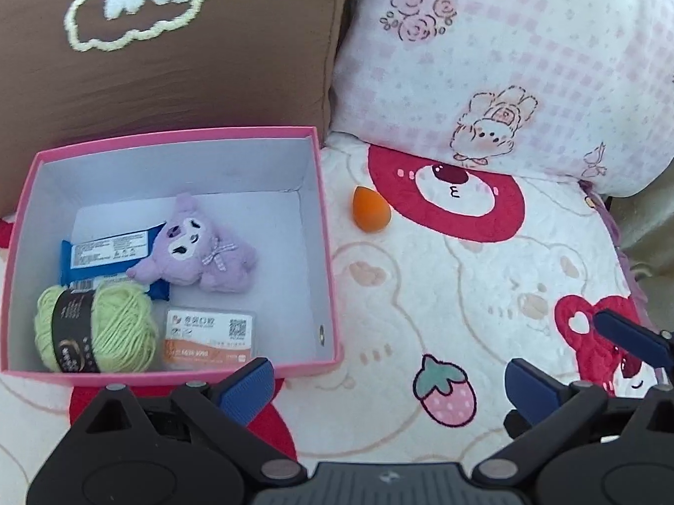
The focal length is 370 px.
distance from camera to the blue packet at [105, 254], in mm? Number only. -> 290
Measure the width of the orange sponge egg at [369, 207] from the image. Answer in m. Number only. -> 0.042
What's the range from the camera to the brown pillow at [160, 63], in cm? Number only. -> 24.2
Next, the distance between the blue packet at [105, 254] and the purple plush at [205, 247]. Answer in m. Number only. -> 0.114
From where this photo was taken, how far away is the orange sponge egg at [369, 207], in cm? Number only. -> 39.3
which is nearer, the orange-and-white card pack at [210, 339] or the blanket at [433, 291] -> orange-and-white card pack
